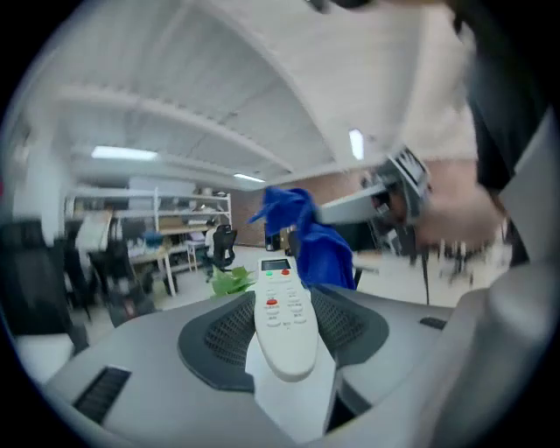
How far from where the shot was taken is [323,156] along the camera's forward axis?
3.68 meters

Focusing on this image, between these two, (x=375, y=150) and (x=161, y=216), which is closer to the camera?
(x=161, y=216)

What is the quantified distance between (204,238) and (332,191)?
3.91m

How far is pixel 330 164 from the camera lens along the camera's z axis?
3982 millimetres

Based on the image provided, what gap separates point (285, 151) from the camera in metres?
3.34

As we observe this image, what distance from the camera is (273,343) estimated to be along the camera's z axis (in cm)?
6.4

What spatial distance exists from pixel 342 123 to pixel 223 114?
226.4cm

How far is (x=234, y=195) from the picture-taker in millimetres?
5919

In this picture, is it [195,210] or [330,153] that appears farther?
[330,153]

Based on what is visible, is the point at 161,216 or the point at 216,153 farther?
the point at 216,153

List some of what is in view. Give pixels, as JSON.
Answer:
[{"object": "remote", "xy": [284, 319]}]

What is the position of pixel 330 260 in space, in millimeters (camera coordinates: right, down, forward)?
(52, 42, 134)

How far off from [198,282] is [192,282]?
0.391 ft

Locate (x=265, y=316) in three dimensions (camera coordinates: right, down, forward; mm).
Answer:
(-12, 69, 84)

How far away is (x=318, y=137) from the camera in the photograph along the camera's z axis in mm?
2740

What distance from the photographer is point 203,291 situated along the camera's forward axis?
72.36 inches

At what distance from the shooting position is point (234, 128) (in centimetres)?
213.3

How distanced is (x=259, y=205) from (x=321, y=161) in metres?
2.92
